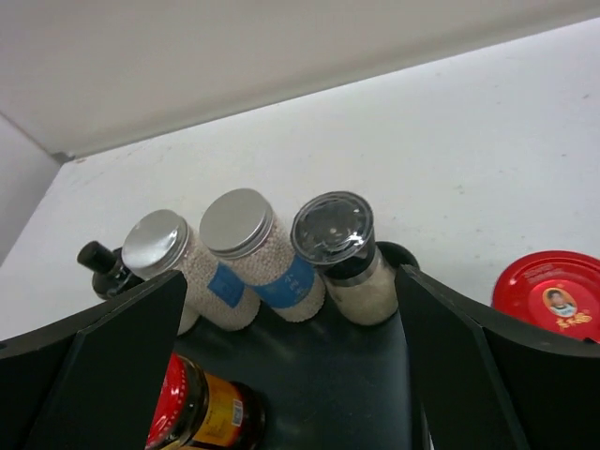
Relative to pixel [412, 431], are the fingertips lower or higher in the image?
higher
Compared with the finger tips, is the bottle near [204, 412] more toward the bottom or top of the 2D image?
bottom
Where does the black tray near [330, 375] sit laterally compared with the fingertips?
3.2 centimeters to the right
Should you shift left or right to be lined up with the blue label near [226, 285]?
left
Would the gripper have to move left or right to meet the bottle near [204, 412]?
left
